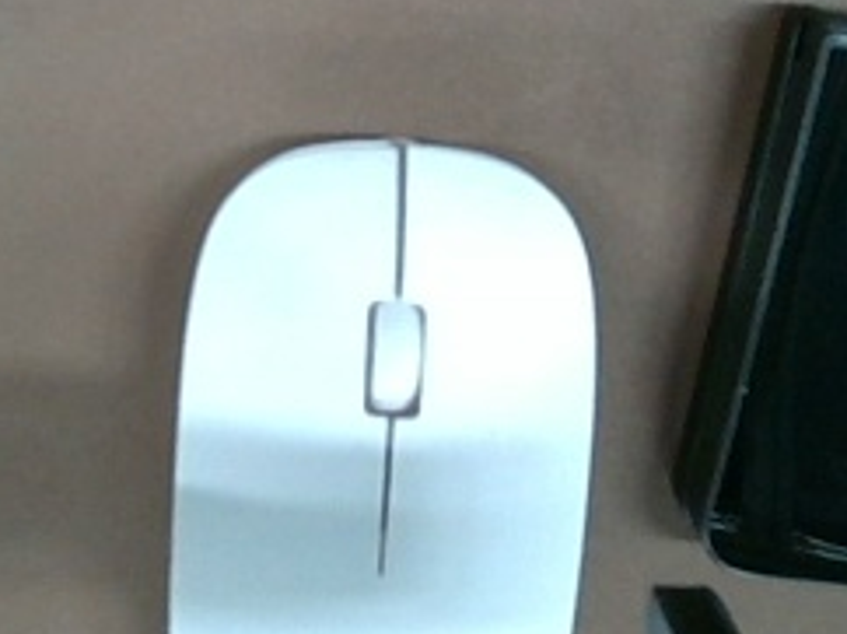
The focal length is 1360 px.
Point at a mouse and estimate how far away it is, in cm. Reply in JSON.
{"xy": [393, 320], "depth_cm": 17.9}
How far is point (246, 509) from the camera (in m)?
0.183
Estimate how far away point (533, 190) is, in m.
0.182
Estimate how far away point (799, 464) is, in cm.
19.3
